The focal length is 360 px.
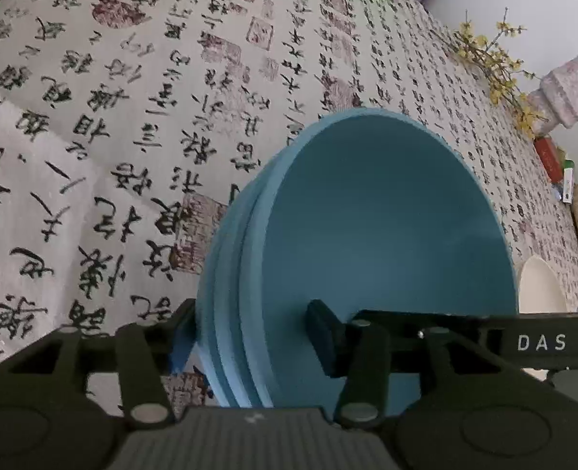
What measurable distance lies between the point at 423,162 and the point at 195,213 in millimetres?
135

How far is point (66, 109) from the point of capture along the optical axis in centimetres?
18.9

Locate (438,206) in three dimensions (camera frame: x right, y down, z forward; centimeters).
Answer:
(8.0, -1.4, 18.1)

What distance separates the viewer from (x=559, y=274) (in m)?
0.551

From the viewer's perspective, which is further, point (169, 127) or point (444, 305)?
point (169, 127)

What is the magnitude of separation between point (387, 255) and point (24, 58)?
0.276m

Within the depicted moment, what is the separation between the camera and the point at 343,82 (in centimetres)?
35.0

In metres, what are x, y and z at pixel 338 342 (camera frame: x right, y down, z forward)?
(0.016, 0.034, 0.108)

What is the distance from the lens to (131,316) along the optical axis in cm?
17.5

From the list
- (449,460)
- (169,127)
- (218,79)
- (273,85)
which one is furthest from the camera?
(273,85)

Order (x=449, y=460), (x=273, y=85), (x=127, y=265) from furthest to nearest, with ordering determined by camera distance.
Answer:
(x=273, y=85)
(x=127, y=265)
(x=449, y=460)

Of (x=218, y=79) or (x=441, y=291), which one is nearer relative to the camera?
(x=441, y=291)

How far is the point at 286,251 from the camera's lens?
158 mm

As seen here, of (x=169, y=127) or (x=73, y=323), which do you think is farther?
(x=169, y=127)

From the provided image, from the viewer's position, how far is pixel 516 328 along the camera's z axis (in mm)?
120

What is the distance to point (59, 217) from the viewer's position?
0.555 feet

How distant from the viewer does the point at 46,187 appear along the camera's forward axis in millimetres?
169

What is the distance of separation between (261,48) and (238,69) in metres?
0.047

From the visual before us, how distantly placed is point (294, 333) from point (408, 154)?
0.100 m

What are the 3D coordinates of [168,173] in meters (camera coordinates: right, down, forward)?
(-0.075, -0.038, 0.213)

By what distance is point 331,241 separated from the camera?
0.588 feet

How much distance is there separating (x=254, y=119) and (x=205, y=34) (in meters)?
0.097

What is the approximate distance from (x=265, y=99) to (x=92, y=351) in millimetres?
247
